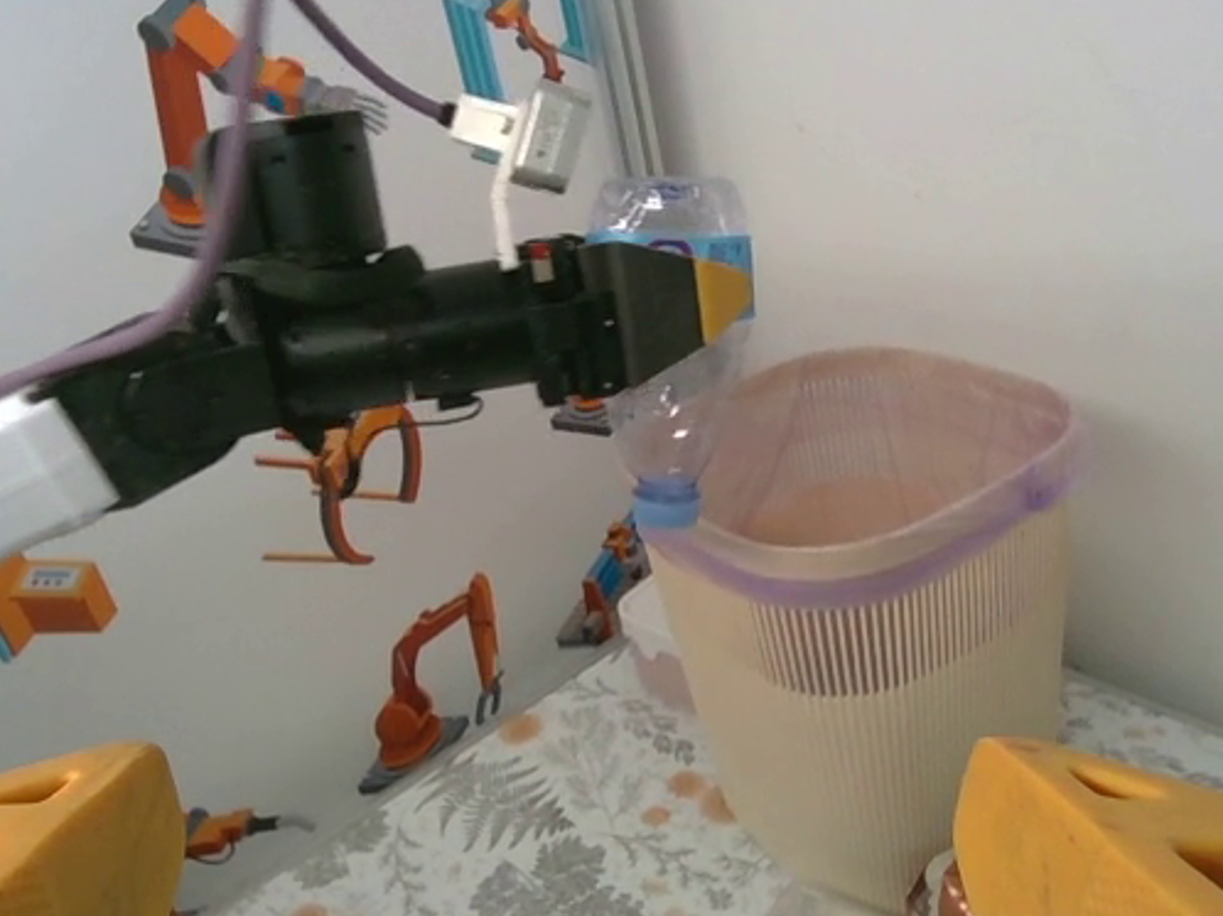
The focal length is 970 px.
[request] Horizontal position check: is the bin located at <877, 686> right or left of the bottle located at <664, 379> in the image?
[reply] Right
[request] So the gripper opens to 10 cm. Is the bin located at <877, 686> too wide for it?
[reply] Yes
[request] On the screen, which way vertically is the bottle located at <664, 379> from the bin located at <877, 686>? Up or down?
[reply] Up
